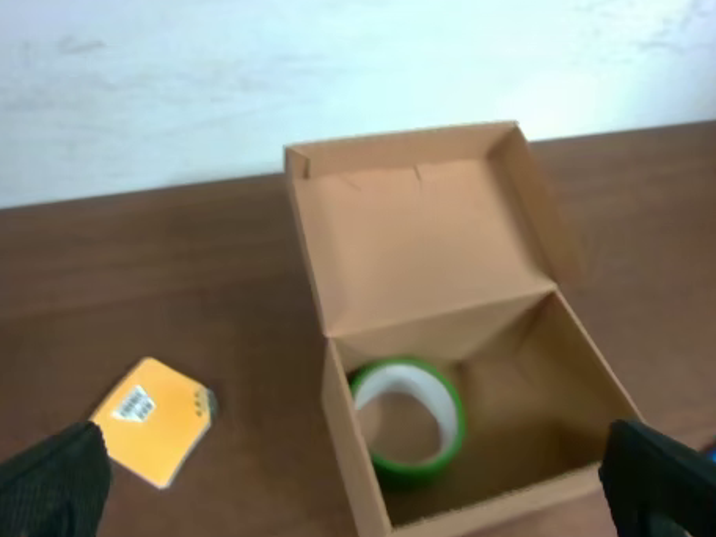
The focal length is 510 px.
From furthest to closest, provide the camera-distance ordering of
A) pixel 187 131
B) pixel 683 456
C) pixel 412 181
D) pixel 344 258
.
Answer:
pixel 187 131
pixel 412 181
pixel 344 258
pixel 683 456

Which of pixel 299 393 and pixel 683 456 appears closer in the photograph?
pixel 683 456

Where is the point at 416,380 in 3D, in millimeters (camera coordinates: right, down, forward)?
(49, 92, 419)

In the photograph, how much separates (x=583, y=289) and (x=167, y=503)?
442 mm

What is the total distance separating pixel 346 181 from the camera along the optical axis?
1.362 ft

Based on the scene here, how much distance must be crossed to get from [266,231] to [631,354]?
392 mm

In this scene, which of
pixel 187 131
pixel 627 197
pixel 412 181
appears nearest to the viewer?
pixel 412 181

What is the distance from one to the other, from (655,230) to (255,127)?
19.16 inches

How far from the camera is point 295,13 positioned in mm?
476

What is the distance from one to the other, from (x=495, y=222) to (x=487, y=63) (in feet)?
0.821

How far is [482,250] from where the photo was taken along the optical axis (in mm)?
411

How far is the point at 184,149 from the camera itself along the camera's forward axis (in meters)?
0.558

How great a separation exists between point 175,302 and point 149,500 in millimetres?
180

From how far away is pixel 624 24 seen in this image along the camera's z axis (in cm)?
58.7

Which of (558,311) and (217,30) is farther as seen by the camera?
(217,30)

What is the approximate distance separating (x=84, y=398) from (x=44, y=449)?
0.394m

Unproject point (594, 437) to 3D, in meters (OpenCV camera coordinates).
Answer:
(0.184, 0.131, 0.393)

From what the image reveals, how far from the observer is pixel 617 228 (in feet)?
1.983

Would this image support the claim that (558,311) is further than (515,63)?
No

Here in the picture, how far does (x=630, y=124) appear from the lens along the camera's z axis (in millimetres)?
730

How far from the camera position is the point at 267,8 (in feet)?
1.527

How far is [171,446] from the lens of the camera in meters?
0.388

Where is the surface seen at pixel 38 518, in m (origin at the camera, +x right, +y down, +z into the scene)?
(-0.048, 0.037, 0.076)
